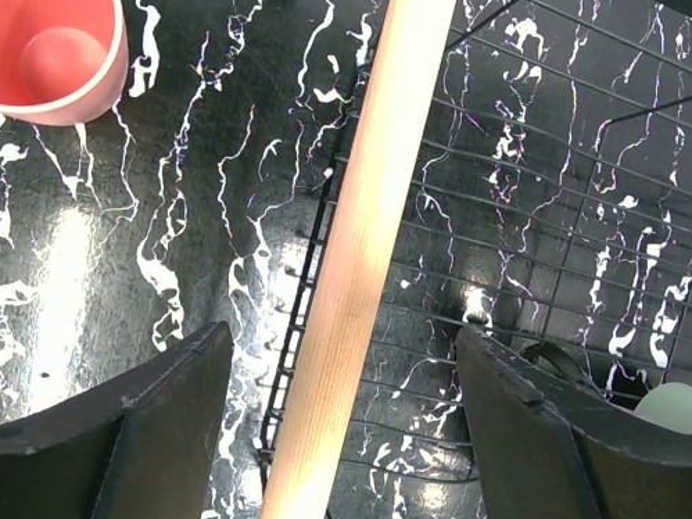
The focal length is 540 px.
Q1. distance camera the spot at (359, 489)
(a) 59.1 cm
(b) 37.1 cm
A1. (b) 37.1 cm

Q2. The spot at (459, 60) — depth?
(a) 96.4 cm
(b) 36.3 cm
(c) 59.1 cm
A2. (b) 36.3 cm

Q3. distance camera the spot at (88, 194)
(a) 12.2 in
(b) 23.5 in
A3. (a) 12.2 in

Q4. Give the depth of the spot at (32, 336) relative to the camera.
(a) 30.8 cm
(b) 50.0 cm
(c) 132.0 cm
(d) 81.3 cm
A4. (a) 30.8 cm

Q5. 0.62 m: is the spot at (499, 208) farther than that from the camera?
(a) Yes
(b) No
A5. (b) No

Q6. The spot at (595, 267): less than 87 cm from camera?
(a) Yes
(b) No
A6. (a) Yes

